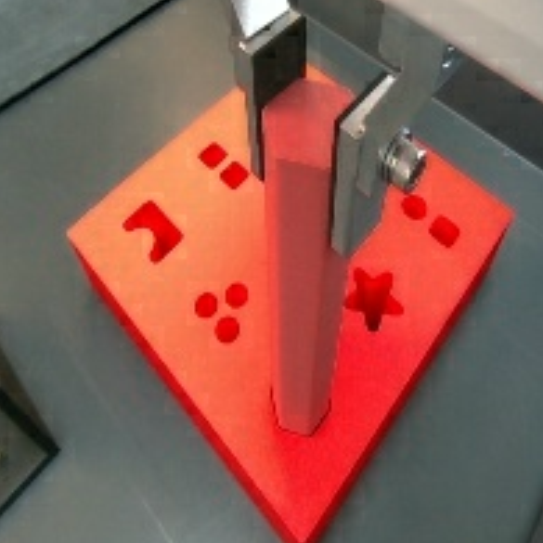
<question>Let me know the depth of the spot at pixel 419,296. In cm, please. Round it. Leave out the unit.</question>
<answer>28</answer>
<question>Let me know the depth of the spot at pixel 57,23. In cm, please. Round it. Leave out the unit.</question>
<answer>48</answer>
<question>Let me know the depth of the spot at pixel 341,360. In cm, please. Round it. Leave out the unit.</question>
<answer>26</answer>
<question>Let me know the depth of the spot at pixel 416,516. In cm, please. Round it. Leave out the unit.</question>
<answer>26</answer>
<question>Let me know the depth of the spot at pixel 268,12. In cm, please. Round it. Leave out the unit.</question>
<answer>13</answer>
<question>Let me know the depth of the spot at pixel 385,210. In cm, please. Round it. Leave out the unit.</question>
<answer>31</answer>
